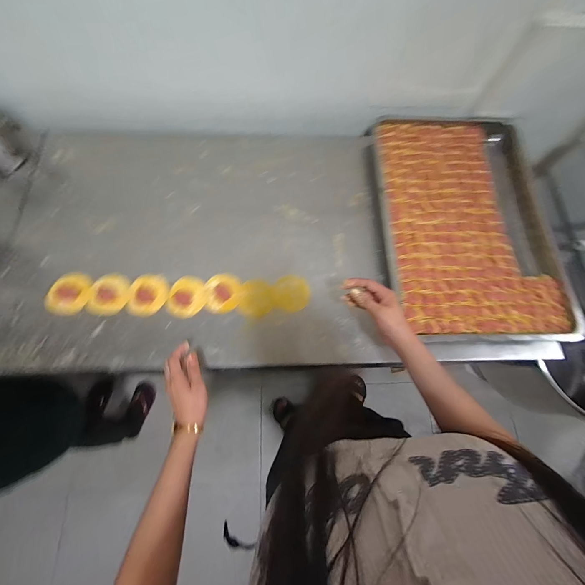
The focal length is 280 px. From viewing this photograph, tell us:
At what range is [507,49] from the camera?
0.610 meters

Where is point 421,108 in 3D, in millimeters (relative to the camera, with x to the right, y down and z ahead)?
(337, -481, 720)

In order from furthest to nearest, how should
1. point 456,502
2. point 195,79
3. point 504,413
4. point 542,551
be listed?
point 504,413, point 195,79, point 456,502, point 542,551

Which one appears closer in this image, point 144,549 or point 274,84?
point 144,549

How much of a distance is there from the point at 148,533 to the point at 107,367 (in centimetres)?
31.2

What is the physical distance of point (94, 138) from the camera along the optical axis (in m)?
0.697

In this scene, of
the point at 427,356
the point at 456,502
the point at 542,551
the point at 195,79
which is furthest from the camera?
the point at 195,79

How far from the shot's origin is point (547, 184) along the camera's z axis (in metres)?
0.777

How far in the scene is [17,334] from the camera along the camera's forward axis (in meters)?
0.546

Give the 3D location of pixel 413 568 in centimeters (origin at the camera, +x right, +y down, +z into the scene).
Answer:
(7.0, 16.1, 16.1)

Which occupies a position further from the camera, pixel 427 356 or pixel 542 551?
pixel 427 356

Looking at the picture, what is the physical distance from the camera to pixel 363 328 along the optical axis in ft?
1.916

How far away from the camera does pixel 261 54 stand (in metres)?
0.685

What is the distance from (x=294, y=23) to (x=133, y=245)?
642mm

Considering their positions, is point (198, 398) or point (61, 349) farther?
point (61, 349)

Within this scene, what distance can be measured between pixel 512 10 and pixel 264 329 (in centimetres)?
83.3

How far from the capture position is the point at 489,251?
0.618 m

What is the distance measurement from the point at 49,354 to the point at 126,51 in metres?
0.773

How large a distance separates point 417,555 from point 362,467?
0.066 m

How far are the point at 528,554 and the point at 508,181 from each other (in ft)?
2.598

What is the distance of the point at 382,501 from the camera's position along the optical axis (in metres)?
0.200

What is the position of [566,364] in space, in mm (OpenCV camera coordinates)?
(959, 250, 963)

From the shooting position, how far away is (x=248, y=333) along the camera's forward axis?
59.0 centimetres
